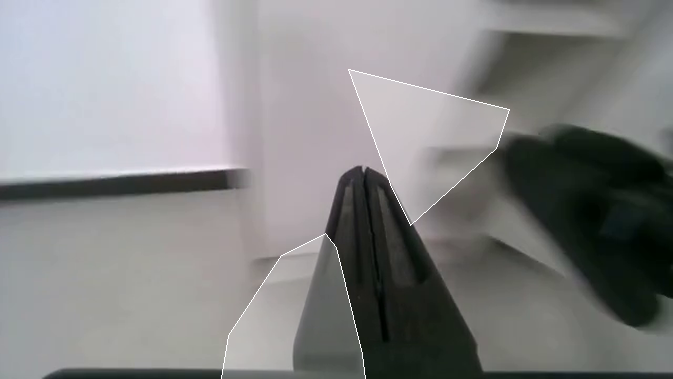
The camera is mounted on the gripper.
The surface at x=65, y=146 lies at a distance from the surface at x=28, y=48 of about 153 mm.
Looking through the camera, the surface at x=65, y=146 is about 519 mm away.
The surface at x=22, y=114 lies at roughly 461 mm from the camera.
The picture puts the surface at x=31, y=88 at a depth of 443 mm.
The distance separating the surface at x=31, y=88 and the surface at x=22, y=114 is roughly 44 mm.
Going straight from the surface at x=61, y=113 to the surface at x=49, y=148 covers 74 mm.
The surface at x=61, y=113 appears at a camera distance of 477 mm.
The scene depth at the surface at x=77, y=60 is 441 mm.
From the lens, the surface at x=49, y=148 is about 512 mm away.
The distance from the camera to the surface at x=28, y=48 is 415 mm.
